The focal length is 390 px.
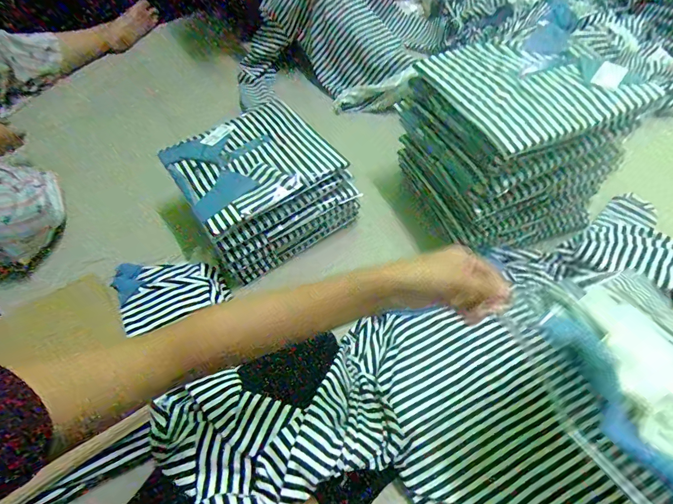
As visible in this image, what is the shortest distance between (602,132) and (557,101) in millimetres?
80

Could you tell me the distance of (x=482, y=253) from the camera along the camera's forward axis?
2.325 feet

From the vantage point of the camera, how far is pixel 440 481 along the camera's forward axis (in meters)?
0.53

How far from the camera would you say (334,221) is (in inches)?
30.31

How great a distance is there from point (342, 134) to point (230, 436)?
79.4 centimetres

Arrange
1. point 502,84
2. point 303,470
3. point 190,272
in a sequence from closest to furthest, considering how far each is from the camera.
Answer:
point 303,470
point 502,84
point 190,272

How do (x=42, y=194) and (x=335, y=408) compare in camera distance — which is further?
(x=42, y=194)

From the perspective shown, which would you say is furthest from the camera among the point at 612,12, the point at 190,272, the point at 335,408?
the point at 612,12

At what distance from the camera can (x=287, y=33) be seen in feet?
3.51

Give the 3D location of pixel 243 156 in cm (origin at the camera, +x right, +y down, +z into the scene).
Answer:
(-16.7, -17.2, 70.7)

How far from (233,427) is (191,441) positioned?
0.05 meters

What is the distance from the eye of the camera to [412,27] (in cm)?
117.3

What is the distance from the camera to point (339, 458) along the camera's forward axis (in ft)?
1.55

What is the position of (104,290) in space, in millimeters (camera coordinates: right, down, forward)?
(-385, 64, 654)

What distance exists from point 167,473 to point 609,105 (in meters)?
0.76

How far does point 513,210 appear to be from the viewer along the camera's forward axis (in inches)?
25.82

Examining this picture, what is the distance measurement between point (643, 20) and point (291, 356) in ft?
4.15

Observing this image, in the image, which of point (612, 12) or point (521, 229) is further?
point (612, 12)

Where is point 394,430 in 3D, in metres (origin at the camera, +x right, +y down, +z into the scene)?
(0.079, 0.244, 0.536)

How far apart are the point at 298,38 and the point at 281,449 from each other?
1.03 meters

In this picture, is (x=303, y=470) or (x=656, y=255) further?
(x=656, y=255)

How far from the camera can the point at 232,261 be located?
68.6cm

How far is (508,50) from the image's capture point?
0.66m
